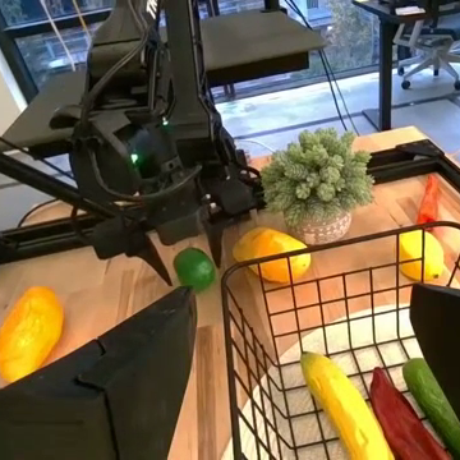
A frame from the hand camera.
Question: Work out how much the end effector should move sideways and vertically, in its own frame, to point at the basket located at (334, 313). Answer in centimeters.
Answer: 6.4 to the right, 19.5 down

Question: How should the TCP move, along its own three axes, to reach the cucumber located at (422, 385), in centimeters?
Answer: 12.3 to the right, 19.4 down, 18.9 forward

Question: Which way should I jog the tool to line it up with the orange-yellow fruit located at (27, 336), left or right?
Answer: left

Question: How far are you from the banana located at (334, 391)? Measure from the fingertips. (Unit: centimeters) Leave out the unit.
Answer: 27.1

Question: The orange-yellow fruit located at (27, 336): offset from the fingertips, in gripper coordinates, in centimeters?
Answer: 27.4 to the left, 21.1 down, 28.1 forward

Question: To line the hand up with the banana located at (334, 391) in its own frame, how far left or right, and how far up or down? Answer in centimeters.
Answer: 4.6 to the right, 19.5 down

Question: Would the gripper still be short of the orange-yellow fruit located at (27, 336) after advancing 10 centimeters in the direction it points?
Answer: Yep

